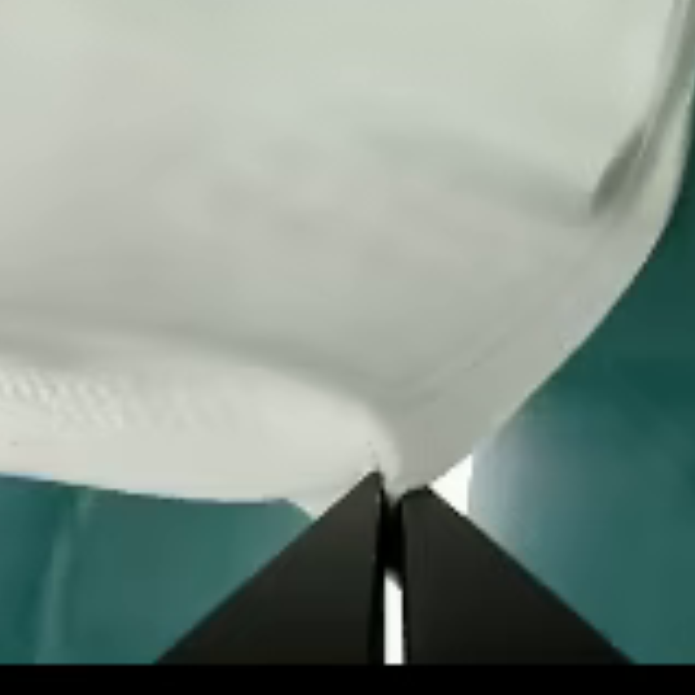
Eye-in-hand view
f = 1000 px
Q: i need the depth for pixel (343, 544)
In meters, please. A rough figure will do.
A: That's 0.14 m.
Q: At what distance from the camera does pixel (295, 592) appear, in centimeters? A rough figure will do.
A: 12 cm.
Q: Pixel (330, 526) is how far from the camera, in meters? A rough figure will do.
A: Roughly 0.14 m from the viewpoint.
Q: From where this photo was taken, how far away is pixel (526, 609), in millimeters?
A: Maybe 116 mm.
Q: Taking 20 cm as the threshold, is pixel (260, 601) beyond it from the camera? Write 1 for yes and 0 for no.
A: 0
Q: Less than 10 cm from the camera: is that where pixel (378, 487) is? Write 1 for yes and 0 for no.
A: 0
